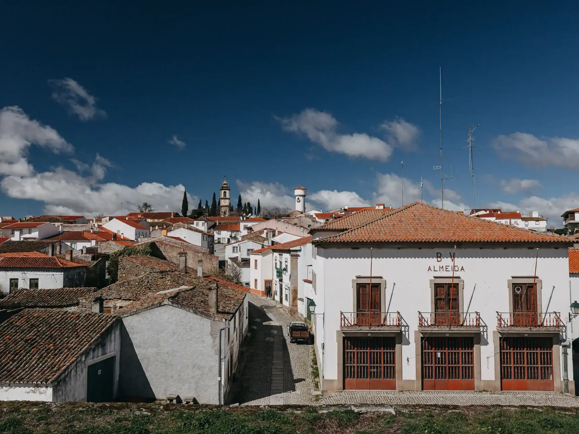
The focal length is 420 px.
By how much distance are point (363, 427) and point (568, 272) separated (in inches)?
523

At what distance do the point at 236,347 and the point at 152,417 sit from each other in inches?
467

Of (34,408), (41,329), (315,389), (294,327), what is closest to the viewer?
(34,408)

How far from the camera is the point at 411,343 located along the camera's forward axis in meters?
17.5

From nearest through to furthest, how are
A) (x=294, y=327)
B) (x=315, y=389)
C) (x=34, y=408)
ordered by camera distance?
1. (x=34, y=408)
2. (x=315, y=389)
3. (x=294, y=327)

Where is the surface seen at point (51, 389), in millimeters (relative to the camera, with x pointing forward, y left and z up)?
(12098, 7012, -5094)

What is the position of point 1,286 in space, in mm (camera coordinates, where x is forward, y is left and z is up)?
(29722, 20861, -5044)

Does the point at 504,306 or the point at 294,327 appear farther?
the point at 294,327

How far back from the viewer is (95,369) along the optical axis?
1432 centimetres

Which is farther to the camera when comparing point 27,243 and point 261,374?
point 27,243

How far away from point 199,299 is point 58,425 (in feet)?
32.4

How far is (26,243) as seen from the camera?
4608cm

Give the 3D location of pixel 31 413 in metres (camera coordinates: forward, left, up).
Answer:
(9.40, 5.91, -4.51)

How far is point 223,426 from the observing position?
884 centimetres

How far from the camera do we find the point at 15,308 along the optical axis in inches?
925

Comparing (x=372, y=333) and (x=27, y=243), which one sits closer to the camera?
(x=372, y=333)

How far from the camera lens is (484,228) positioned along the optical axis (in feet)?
61.4

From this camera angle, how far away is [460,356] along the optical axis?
57.7ft

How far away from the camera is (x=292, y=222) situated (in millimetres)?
74904

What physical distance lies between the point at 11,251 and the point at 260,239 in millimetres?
28291

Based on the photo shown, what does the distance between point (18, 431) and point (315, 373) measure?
14313mm

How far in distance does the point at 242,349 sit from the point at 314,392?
7.59 metres

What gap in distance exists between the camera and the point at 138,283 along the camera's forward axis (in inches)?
908
